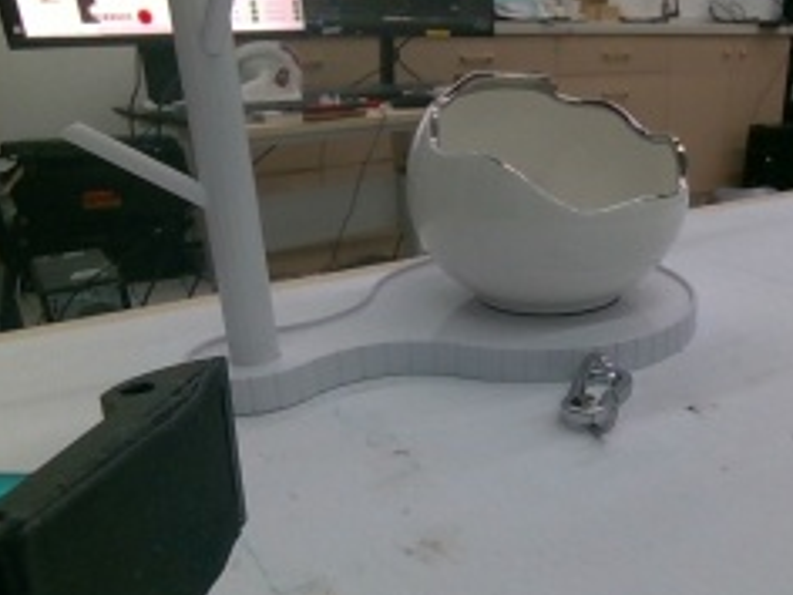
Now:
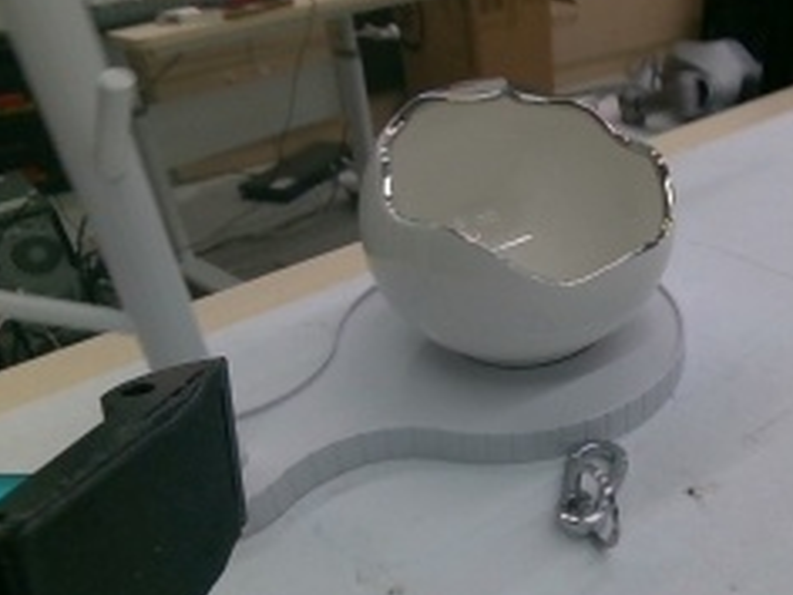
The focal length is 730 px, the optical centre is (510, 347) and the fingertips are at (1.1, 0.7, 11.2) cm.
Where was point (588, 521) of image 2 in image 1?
[590, 412]
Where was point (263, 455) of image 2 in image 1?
[297, 353]
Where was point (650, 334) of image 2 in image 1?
[663, 300]
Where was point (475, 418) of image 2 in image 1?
[494, 340]
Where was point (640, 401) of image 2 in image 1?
[649, 340]
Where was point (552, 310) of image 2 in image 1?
[573, 246]
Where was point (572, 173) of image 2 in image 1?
[600, 163]
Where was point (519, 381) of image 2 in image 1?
[538, 323]
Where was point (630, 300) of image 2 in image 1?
[643, 251]
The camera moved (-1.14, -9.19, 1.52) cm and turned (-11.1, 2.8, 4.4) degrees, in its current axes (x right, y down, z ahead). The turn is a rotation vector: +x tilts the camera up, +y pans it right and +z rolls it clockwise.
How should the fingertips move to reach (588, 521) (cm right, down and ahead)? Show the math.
In image 1: (590, 412)
Lens distortion: small
Corrected for the turn = (590, 412) rotated by (11.1, -2.8, -4.4) degrees = (553, 265)
Shift in y = 265 - 521 = -256 px
Pixels from centre = 265 - 347 = -82 px
Depth = (focal length × move down - pixels from centre × move ahead) / shift = (730 × (-9.19) - (-82) × 1.52) / (-256) = (-6708.7 - (-124.64)) / (-256) = -6584.06 / (-256) = 25.7 cm
Right of the camera = (x - centre x) × depth / focal length = (588 - 510) × 25.7 / 730 = 2.7 cm
Down from the camera = (y - centre y) × depth / focal length = (521 - 347) × 25.7 / 730 = 6.1 cm
From the fingertips = (right, down, depth) - fingertips = (2.7, 6.1, 25.7) - (1.1, 0.7, 11.2) = (1.6, 5.4, 14.5) cm
Would the fingertips close on that exact spot? no
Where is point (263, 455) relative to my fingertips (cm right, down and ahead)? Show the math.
In image 1: (297, 353)
Lens distortion: small
Corrected for the turn = (297, 353) rotated by (11.1, -2.8, -4.4) degrees = (250, 228)
Shift in y = 228 - 455 = -227 px
Pixels from centre = 228 - 347 = -119 px
Depth = (focal length × move down - pixels from centre × move ahead) / shift = (730 × (-9.19) - (-119) × 1.52) / (-227) = (-6708.7 - (-180.88)) / (-227) = -6527.82 / (-227) = 28.8 cm
Right of the camera = (x - centre x) × depth / focal length = (263 - 510) × 28.8 / 730 = -9.7 cm
Down from the camera = (y - centre y) × depth / focal length = (455 - 347) × 28.8 / 730 = 4.3 cm
From the fingertips = (right, down, depth) - fingertips = (-9.7, 4.3, 28.8) - (1.1, 0.7, 11.2) = (-10.8, 3.6, 17.6) cm
Would the fingertips close on that exact spot? no
